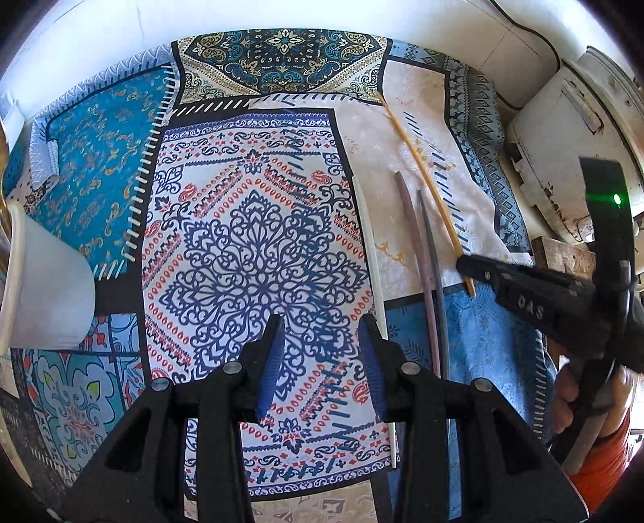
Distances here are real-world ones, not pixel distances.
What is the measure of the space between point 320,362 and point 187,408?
0.10 m

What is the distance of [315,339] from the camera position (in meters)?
0.16

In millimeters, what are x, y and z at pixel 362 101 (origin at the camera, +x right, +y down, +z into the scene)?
(46, -181, 239)

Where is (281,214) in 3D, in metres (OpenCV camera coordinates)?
(-0.030, -0.032, 0.177)

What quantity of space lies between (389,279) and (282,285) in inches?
3.07

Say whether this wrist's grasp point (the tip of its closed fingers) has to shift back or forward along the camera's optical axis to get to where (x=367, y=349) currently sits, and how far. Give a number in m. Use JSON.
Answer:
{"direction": "back", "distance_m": 0.030}

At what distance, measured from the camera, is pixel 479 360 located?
17.5 centimetres

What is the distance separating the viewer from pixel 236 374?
73mm

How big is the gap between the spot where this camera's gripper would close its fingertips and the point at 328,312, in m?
0.03

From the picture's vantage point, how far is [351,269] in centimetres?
17.6

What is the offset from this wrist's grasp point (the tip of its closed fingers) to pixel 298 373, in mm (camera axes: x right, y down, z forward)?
(-15, 39, 17)

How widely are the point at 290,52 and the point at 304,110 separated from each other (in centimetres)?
8.3

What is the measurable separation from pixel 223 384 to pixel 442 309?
0.559 ft

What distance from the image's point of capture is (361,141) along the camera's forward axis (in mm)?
215

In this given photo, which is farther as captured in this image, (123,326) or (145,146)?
(145,146)

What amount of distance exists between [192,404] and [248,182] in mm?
158

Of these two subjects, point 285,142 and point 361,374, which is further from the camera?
point 285,142

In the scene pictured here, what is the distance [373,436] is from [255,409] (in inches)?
5.01

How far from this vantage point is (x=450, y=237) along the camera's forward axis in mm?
203

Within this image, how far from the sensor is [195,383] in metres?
0.07

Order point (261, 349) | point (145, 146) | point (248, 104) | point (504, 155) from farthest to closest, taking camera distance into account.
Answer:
point (504, 155), point (248, 104), point (145, 146), point (261, 349)

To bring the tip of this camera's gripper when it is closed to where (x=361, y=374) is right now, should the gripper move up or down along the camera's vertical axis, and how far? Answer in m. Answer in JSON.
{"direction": "down", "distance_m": 0.044}

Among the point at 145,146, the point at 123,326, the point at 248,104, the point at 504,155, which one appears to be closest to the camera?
the point at 123,326

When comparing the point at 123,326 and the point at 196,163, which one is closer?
the point at 123,326

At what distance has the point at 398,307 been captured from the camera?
6.88 inches

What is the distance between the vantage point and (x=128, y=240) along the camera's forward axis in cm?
14.7

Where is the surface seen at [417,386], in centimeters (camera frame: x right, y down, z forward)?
(3.0, 4.1, 6.7)
